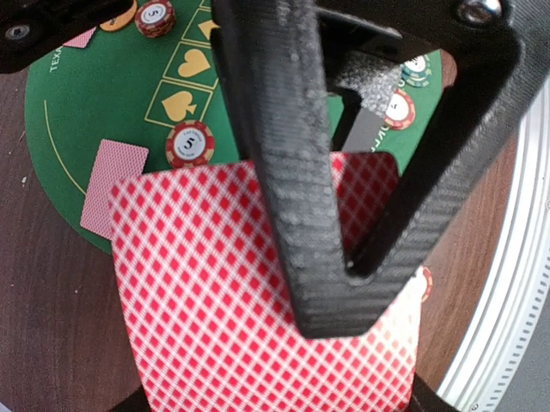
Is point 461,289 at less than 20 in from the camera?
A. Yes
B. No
A. Yes
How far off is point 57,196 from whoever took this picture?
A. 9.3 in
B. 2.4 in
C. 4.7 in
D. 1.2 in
A. 9.3 in
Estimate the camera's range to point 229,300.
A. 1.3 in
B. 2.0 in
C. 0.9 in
B. 2.0 in
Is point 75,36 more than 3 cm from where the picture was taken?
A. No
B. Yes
B. Yes
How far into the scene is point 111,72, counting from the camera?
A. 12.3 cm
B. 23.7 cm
B. 23.7 cm
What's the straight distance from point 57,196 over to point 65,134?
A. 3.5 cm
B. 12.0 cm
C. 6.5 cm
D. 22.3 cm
C. 6.5 cm
